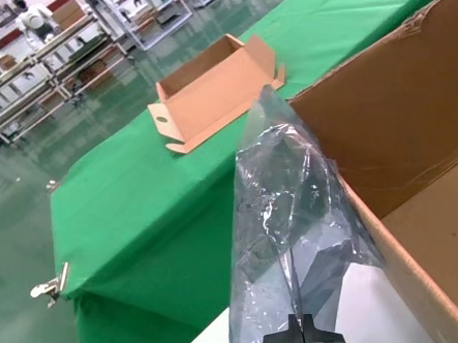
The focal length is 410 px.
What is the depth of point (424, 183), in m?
0.392
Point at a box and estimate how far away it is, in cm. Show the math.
Pixel: (216, 86)
Edge pixels: (157, 129), (270, 48)
Apparent span = √((270 - 157)² + (129 - 48)²) = 139 px
Real span ≈ 29.5 cm
Depth = focal length · real span / apparent span = 410 · 29.5 / 139 = 87.0 cm
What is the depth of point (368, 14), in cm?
84.4
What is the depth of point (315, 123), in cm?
32.1
